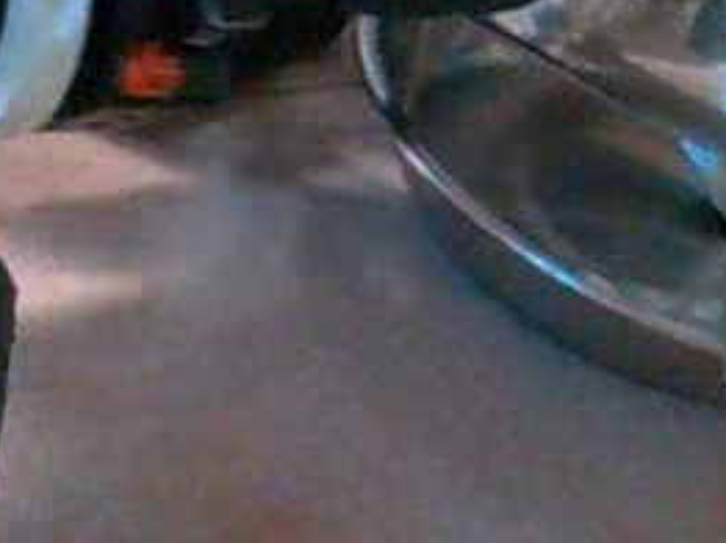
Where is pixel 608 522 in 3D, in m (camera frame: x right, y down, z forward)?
(0.044, 0.046, 0.205)

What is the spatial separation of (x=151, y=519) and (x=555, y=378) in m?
0.09

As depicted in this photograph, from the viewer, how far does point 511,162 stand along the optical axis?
0.900ft

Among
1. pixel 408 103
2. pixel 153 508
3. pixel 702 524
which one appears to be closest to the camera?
pixel 153 508

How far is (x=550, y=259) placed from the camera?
207mm

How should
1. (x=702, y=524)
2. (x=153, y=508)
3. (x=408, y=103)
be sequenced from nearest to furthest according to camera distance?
(x=153, y=508), (x=702, y=524), (x=408, y=103)

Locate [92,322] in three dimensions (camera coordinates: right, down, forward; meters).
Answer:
(-0.052, 0.010, 0.211)

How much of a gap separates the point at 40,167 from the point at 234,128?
4.8 centimetres

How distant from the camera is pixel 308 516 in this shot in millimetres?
190

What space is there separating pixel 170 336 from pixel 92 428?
0.03 metres

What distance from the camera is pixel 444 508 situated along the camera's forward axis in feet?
0.65

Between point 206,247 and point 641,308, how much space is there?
3.54 inches

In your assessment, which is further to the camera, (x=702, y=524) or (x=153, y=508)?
(x=702, y=524)

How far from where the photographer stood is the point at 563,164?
0.28 meters

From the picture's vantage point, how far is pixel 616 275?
255mm

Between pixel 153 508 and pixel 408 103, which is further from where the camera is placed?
pixel 408 103

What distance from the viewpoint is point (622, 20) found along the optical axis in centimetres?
30.5

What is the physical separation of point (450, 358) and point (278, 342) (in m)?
0.04

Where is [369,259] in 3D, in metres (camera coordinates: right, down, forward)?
(0.001, -0.003, 0.243)

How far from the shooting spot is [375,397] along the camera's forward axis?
21.4 cm

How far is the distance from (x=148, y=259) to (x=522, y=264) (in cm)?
7.6

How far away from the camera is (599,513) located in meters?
0.21
